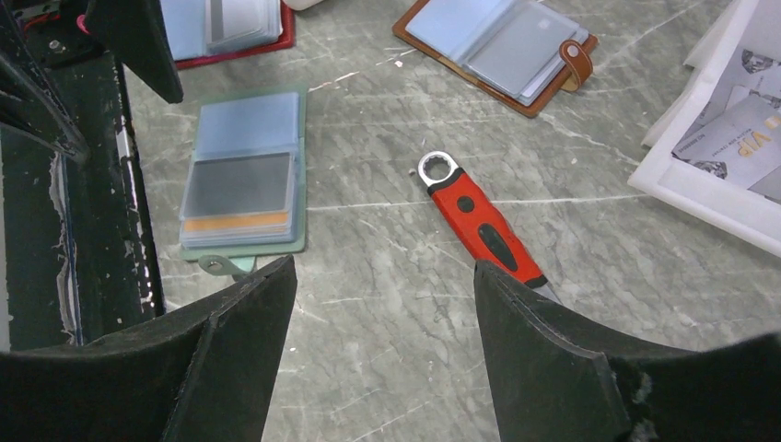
[request] From the fingertips, how far forward (along the gripper axis) is the card holder near (462, 32) in inches? Just the number.
[reply] 11.1
[request] How far are the pincers' tips from the red-handled wrench in inches? Just the number.
[reply] 6.4
[request] quick check: the card holder near (462, 32) left or right of the tool tip
[reply] right
[request] What is the forward (approach-axis) distance from the jaw tips to the white bin near (725, 204) in inches? Just the number.
[reply] 3.7
[request] how far sideways is the white bin near (725, 204) from the tool tip
Measure in inches. Just the number. Count right as positive.
[reply] 8.7
